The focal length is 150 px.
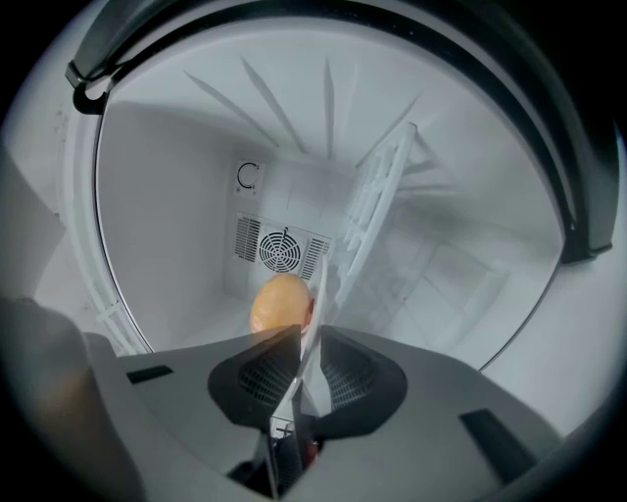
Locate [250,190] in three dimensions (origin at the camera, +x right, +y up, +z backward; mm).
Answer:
(-106, 110, -243)

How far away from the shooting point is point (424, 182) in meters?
0.126

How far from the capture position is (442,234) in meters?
0.193

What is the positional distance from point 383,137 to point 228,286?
0.385 meters

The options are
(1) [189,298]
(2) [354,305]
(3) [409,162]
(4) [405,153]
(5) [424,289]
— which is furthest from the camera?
(2) [354,305]

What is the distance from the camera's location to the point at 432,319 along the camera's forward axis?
0.167m

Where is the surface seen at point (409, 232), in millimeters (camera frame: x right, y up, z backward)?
(176, 35, -235)

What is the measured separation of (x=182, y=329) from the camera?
0.701 ft

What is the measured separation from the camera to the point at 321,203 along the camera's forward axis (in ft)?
0.781

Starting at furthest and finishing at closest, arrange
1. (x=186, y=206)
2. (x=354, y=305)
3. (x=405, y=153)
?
(x=354, y=305) → (x=186, y=206) → (x=405, y=153)

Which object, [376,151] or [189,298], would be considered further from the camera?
[189,298]

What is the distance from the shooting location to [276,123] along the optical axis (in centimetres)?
10.8

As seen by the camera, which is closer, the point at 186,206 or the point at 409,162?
the point at 409,162

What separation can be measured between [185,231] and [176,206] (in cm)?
4.5

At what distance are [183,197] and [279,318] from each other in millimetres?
203

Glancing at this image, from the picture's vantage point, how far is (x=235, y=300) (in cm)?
33.8

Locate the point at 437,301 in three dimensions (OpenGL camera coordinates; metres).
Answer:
(0.184, -0.071, -0.170)

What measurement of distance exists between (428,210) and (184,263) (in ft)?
1.375

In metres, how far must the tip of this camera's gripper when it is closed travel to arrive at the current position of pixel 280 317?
0.037

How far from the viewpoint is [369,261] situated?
0.265 m

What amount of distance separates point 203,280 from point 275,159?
26.9 cm

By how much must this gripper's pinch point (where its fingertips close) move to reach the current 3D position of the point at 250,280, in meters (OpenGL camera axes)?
(-0.125, -0.010, -0.206)

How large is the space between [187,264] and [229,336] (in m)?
0.165

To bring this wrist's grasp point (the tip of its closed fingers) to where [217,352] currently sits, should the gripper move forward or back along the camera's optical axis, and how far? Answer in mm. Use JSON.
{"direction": "back", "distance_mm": 47}

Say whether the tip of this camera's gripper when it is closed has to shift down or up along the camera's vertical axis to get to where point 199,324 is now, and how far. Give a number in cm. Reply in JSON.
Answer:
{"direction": "down", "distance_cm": 9.7}

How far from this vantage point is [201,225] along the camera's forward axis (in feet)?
0.705

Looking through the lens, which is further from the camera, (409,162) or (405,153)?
(409,162)
